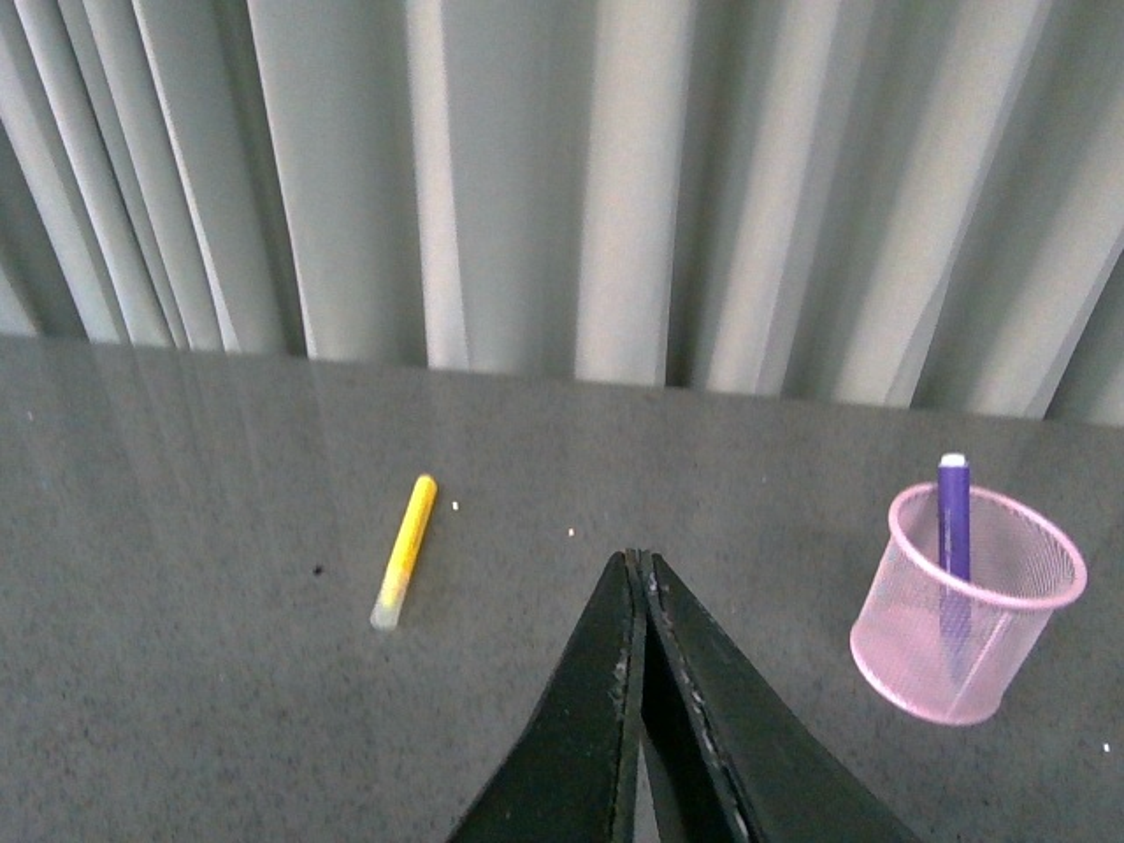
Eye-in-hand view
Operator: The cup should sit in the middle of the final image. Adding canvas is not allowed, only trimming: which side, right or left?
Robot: left
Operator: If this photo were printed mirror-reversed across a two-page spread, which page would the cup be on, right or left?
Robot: left
